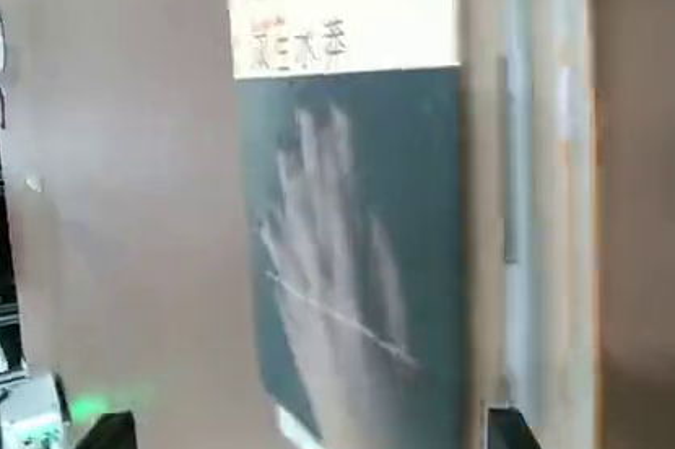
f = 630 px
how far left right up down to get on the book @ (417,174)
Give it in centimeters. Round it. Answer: right: 3 cm, then up: 6 cm
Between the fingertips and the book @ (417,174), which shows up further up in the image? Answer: the book @ (417,174)
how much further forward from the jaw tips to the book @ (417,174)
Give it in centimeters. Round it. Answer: 4 cm
